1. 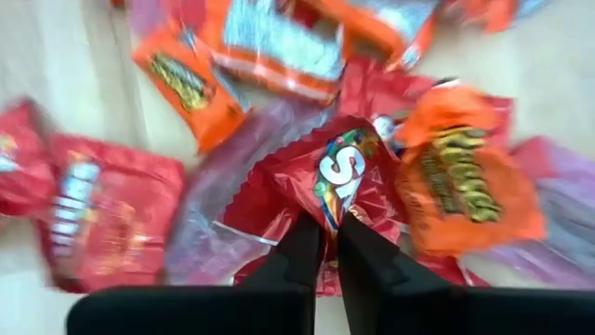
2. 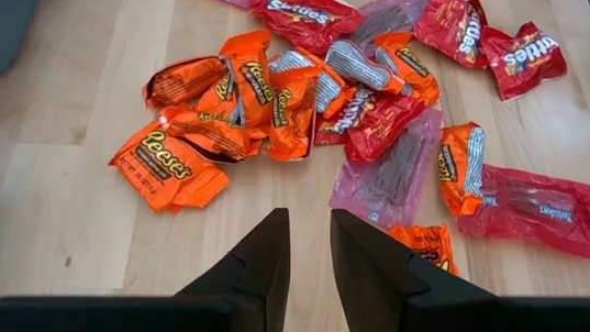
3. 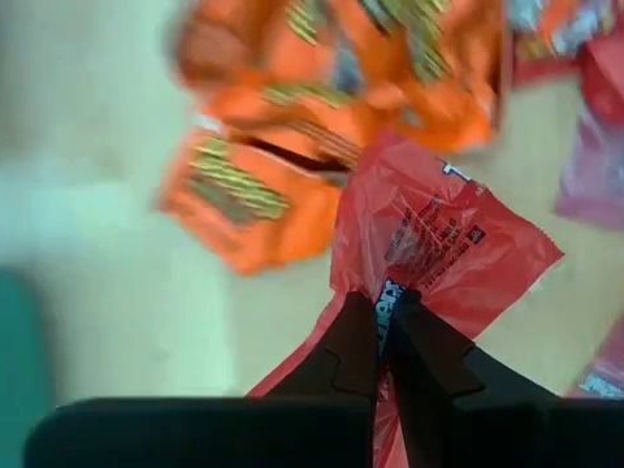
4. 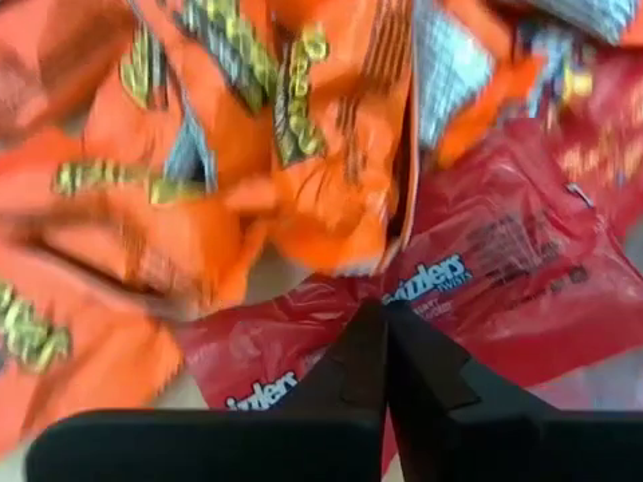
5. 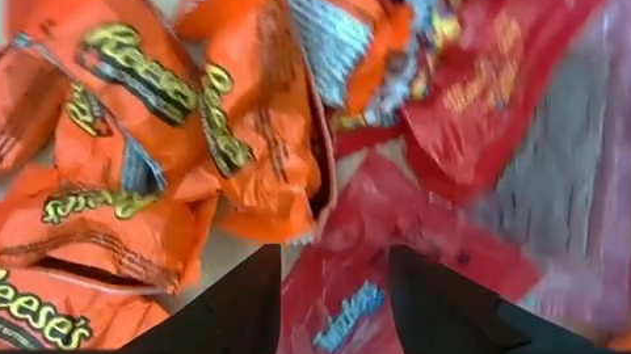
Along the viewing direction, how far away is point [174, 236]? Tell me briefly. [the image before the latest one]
Point [174, 236] has a depth from the camera of 9.0 cm.

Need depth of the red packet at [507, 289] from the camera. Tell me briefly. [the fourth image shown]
The red packet at [507, 289] sits 10.2 cm from the camera.

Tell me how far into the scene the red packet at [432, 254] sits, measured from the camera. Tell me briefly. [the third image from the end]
The red packet at [432, 254] sits 10.1 cm from the camera.

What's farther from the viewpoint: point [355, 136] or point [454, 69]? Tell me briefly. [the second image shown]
Between point [355, 136] and point [454, 69], the more distant from the lens is point [454, 69].

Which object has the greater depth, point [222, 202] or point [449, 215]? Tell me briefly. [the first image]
Comparing point [222, 202] with point [449, 215], the object at greater depth is point [222, 202].

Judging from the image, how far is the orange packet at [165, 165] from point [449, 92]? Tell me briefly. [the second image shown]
Between the orange packet at [165, 165] and point [449, 92], the distance is 24.2 cm.

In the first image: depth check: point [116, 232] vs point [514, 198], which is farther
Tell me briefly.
Of point [116, 232] and point [514, 198], the one sitting further away is point [116, 232].

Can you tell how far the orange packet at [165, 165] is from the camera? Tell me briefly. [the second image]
From where the picture was taken, the orange packet at [165, 165] is about 24.1 cm away.

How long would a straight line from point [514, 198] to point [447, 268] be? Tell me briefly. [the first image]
A straight line from point [514, 198] to point [447, 268] would be 4.0 cm long.

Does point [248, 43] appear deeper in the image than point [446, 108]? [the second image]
no

